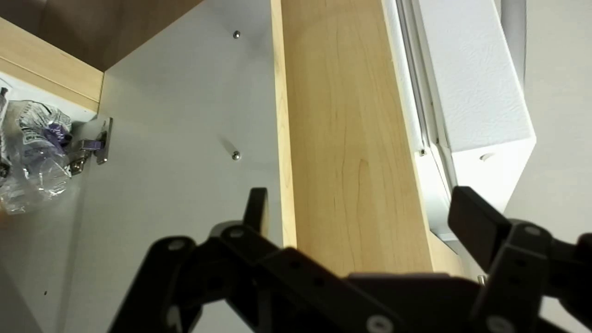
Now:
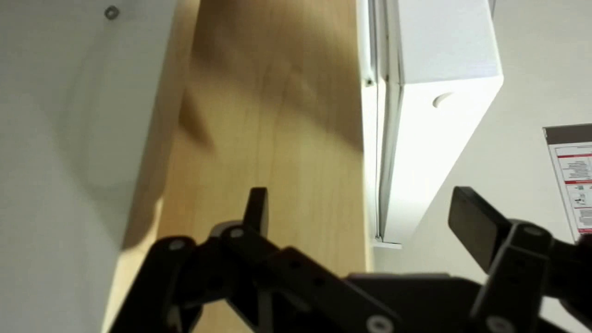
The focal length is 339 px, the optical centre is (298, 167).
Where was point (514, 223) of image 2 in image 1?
on the gripper
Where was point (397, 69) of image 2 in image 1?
[444, 137]
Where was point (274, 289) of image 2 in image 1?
on the gripper
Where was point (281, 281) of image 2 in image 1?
on the gripper
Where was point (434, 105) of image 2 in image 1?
[482, 159]
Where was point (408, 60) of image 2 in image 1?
[452, 131]
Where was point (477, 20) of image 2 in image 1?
[507, 88]
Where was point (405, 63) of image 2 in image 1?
[450, 133]
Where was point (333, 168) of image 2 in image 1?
[404, 241]
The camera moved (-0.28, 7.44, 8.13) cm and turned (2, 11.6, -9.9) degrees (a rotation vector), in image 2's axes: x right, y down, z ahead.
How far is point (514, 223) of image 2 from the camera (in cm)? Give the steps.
In image 1: it moves with the camera, so can't triangulate
Depth by eye ~ 12.6 cm
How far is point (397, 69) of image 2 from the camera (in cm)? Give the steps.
In image 1: (444, 137)
Lens distortion: small
With the camera's turn undone = (444, 137) rotated by (-2, -11.6, 9.9) degrees = (370, 169)
Disparity in y = 169 - 69 = 100 px
Pixels from centre = 169 - 167 = 2 px
Depth = (focal length * move down - pixels from centre * move ahead) / disparity = (339 * 7.44 - 2 * 8.13) / 100 = (2522.16 - 16.26) / 100 = 2505.9 / 100 = 25.1 cm
